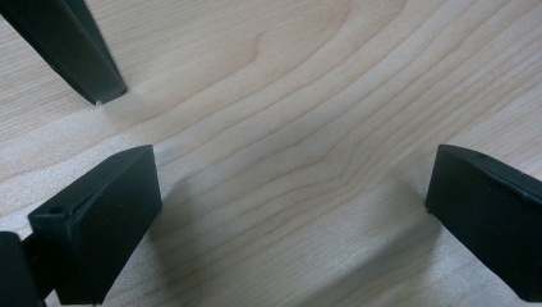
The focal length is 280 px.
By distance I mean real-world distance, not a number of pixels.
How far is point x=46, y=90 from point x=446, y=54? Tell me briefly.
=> Somewhere around 21.6 cm.
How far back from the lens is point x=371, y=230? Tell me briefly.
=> Somewhere near 11.7 cm.
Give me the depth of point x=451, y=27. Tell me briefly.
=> I'd estimate 16.6 cm.
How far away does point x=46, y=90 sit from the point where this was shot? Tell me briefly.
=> Roughly 13.9 cm from the viewpoint.
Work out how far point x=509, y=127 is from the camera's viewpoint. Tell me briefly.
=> 13.9 cm.
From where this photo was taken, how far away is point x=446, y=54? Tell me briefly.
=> Roughly 15.8 cm from the viewpoint.
